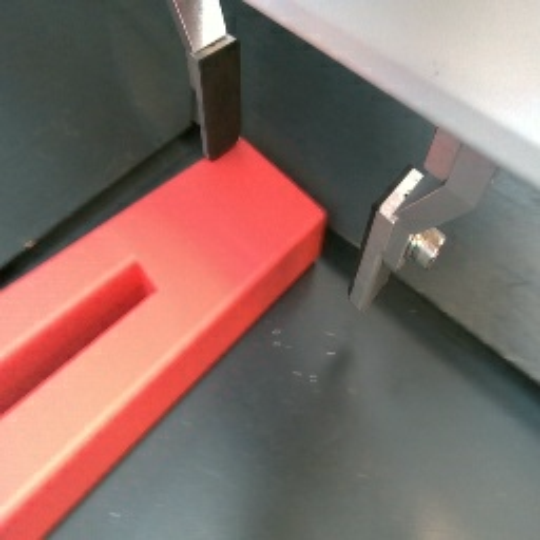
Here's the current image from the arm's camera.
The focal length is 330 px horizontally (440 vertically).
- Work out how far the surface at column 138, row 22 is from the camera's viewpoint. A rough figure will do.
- It's about 0.19 m away.
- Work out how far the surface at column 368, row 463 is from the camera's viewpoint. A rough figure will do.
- It's about 0.13 m away.
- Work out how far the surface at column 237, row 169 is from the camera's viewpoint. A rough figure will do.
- It's about 0.16 m away.
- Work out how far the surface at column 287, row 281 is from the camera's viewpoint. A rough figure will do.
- It's about 0.16 m away.
